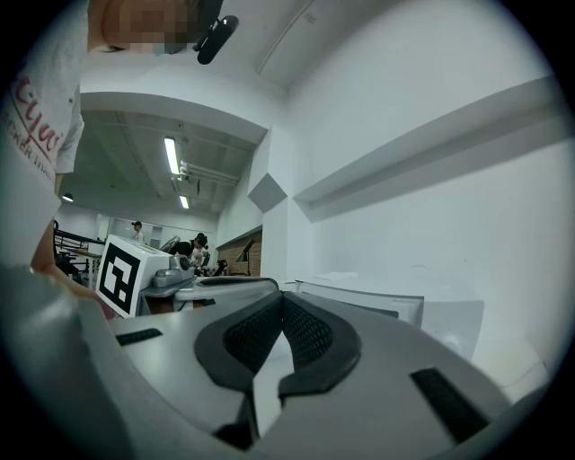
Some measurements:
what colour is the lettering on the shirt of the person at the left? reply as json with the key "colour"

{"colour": "red"}

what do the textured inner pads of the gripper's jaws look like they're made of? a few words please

black rubber or soft plastic

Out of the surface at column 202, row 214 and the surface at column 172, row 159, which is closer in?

The surface at column 172, row 159

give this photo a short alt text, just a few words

fisheye view from a gripper in a white room

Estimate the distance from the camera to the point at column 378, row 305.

21 cm

